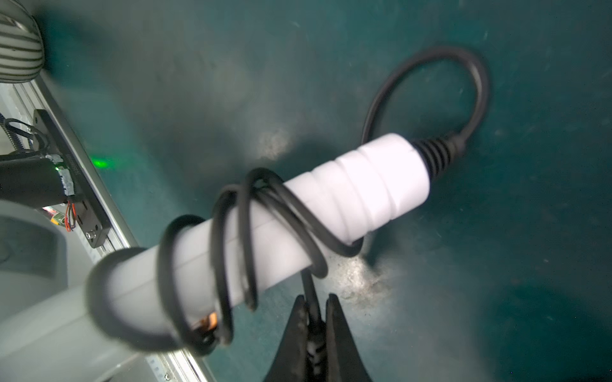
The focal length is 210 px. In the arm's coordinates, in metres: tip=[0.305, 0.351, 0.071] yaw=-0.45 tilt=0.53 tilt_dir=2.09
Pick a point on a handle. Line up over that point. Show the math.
Handle: pixel (331, 205)
Where the gripper would land: (351, 252)
Gap right in the picture: about 0.008 m (measured parallel to the ground, though from here the point appears left of the landing spot)
Gap up in the picture: about 0.046 m
Picture right, in the arm's axes = (cos(yaw), sin(yaw)) = (cos(-0.45), sin(-0.45)) = (0.900, -0.435)
Picture up, in the arm's axes = (-sin(yaw), cos(yaw)) = (0.435, 0.900)
Move = gap right * picture right + gap up * picture up = 0.008 * (0.900, -0.435) + 0.046 * (0.435, 0.900) = (0.027, 0.038) m
Target = tip + move = (0.305, 0.351) + (0.027, 0.038) = (0.332, 0.389) m
Length of the move = sqrt(0.027^2 + 0.038^2) = 0.047 m
Lined up before the move (within 0.02 m)? 0.047 >= 0.02, so no
